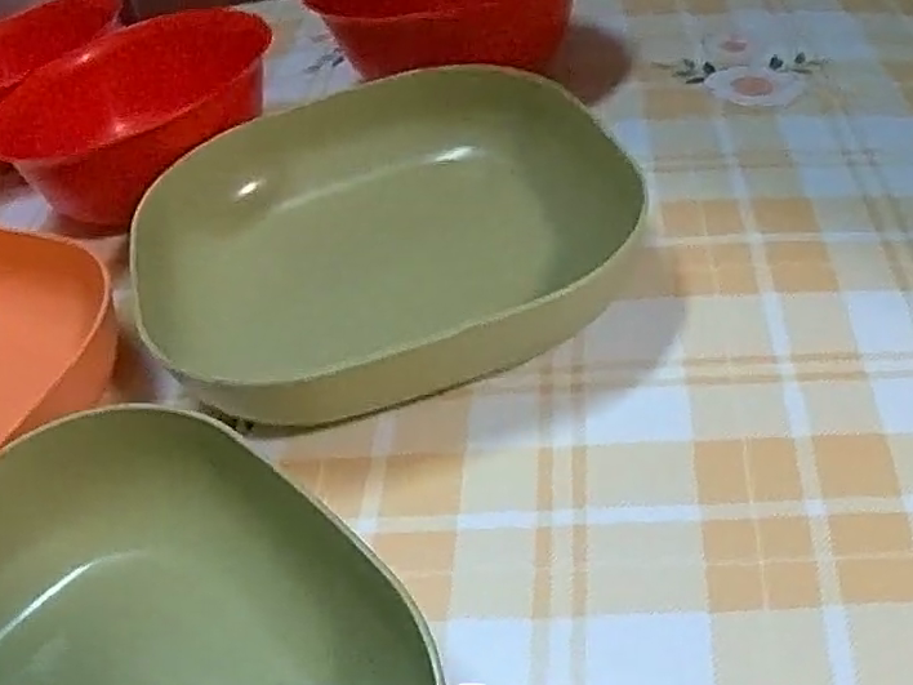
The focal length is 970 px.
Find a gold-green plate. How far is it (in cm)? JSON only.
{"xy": [377, 245], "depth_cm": 31.3}
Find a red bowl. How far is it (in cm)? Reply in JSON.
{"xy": [405, 23], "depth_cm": 32.7}
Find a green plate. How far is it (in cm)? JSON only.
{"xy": [125, 600], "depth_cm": 20.7}
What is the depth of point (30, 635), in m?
0.21
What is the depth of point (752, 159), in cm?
31.7
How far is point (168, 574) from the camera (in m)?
0.21
